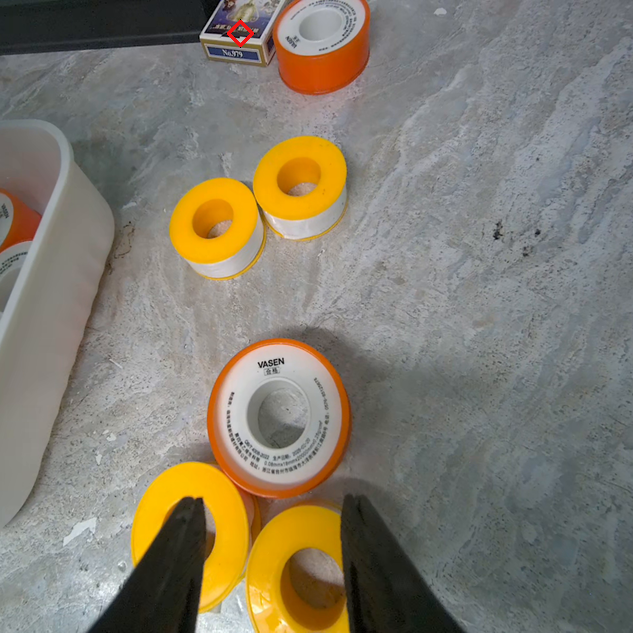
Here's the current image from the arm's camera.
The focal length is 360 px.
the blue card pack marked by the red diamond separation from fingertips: 12.3 in
